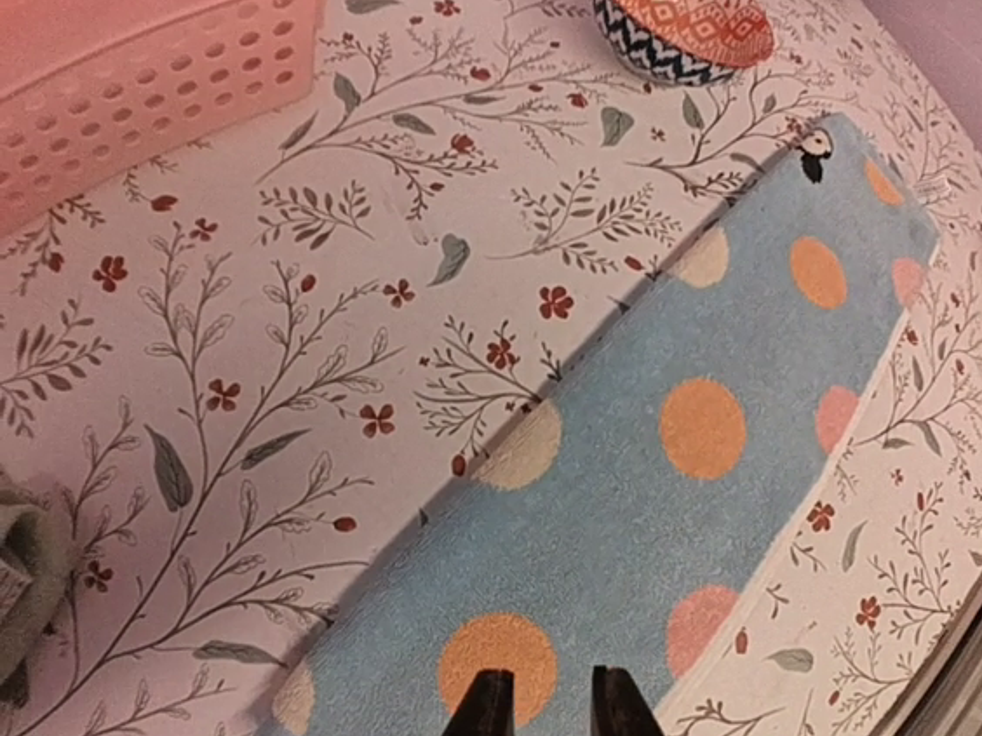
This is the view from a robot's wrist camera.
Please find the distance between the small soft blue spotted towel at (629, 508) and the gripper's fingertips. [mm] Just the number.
147

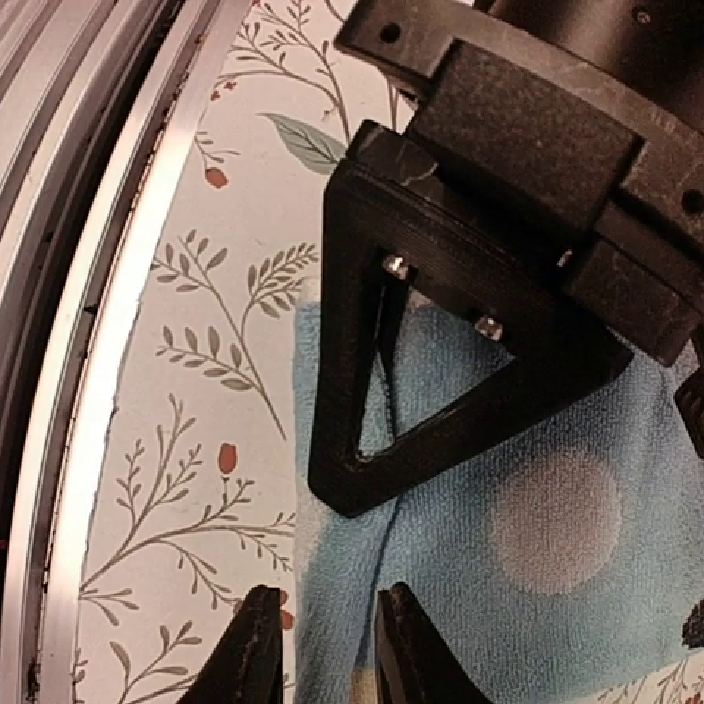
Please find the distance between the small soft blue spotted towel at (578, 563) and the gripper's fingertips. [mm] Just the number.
86

